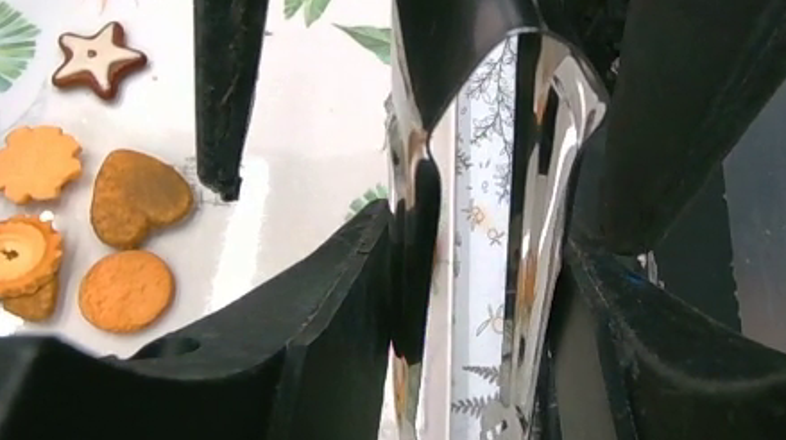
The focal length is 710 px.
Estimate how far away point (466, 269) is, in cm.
39.8
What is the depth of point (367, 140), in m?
0.413
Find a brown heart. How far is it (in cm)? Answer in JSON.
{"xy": [142, 195], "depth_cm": 36.1}
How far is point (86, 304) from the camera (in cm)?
34.1
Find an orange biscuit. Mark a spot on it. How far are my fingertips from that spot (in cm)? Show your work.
Where the fingertips would meet: pixel (470, 220), depth ~ 14.9 cm
Orange biscuit: pixel (126, 294), depth ~ 34.6 cm
Ahead = object depth - fingertip depth = 34.6 - 14.9 = 19.7 cm
Right of the fingertips ~ -17.2 cm
Down from the fingertips ~ 6.1 cm
Total distance = sqrt(ahead**2 + right**2 + down**2) = sqrt(19.7**2 + (-17.2)**2 + 6.1**2) = 26.9 cm
